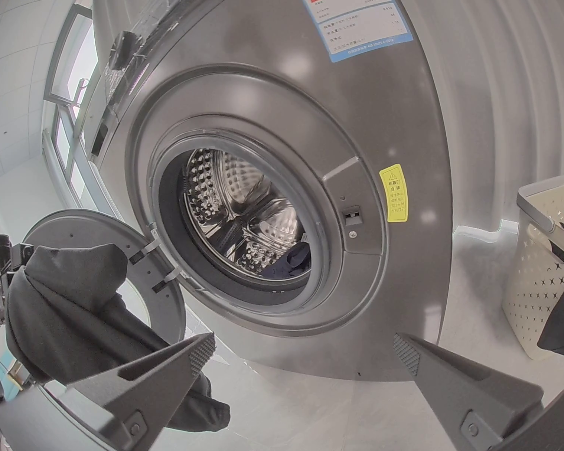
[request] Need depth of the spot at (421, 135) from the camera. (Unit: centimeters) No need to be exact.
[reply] Approx. 12 centimeters
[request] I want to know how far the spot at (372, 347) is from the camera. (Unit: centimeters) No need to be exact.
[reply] Approx. 27 centimeters
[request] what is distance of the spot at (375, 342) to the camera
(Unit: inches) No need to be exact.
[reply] Approx. 10 inches
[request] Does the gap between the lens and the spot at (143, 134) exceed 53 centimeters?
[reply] No
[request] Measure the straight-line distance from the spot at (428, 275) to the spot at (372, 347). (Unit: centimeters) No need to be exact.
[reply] Approx. 19 centimeters
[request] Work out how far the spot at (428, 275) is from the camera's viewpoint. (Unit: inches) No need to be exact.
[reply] Approx. 7 inches
